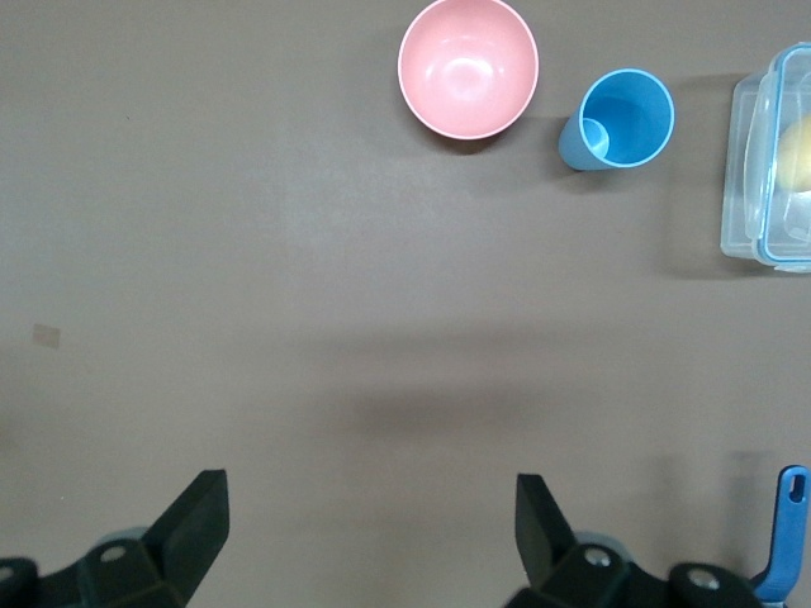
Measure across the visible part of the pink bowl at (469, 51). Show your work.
Physical size ≈ 13.6 cm
Edges: (398, 69), (537, 69)
Apparent size = 537 − 398 = 139 px
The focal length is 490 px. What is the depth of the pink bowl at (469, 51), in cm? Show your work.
Distance from the camera = focal length × physical size / apparent size = 490 × 13.6 / 139 = 47.9 cm
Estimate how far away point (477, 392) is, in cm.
55.9
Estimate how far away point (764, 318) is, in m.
0.55
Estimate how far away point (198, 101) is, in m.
0.52
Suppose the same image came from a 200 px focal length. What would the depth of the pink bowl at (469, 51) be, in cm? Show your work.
Distance from the camera = focal length × physical size / apparent size = 200 × 13.6 / 139 = 19.6 cm
